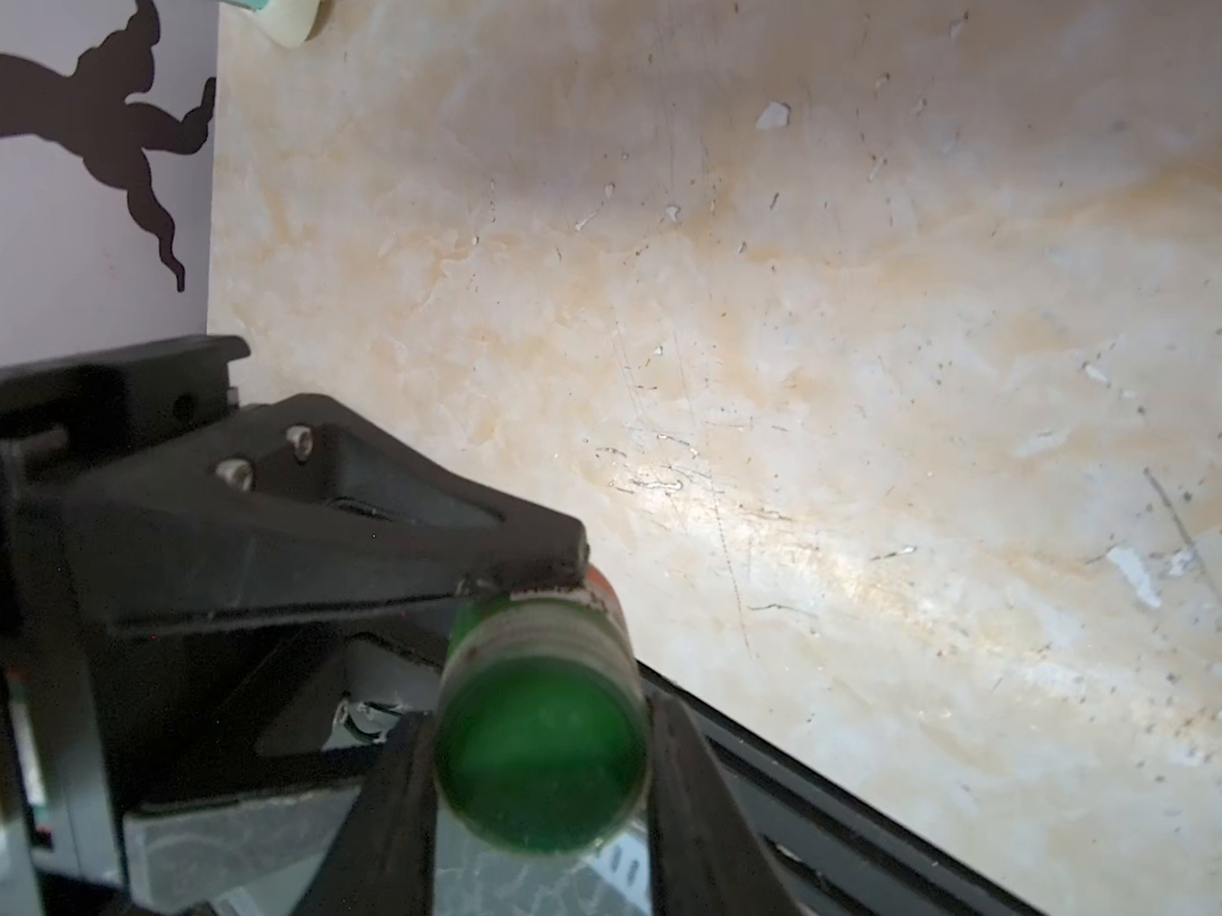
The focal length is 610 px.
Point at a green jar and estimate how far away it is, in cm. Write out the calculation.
Position in the image: (544, 719)
Edge pixels: (437, 743), (643, 696)
Size in pixels = √((643 − 437)² + (743 − 696)²) = 211 px
Real size ≈ 3.0 cm
Distance from the camera = focal length × real size ÷ size in pixels = 610 × 3.0 ÷ 211 = 8.7 cm
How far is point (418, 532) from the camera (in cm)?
10.3
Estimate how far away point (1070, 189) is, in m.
0.208
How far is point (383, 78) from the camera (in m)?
0.384
